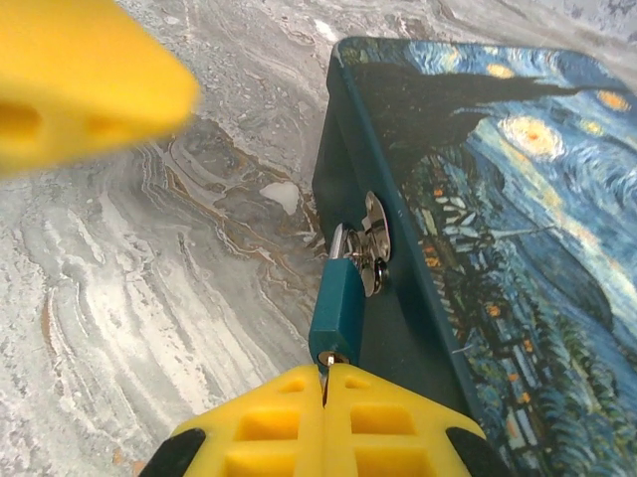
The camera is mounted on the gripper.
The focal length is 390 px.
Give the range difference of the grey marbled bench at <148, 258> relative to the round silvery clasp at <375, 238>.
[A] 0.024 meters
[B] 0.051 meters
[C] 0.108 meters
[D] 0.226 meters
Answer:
B
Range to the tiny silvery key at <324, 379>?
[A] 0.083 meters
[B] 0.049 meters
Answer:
A
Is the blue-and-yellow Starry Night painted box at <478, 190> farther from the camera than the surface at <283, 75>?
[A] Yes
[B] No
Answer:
B
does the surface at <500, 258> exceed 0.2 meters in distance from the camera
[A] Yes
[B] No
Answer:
B
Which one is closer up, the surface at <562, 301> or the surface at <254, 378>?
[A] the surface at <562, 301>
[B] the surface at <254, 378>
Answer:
A
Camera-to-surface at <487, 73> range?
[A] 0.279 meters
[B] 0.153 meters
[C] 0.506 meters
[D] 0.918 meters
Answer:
B
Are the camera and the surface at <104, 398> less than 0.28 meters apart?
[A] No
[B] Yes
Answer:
B
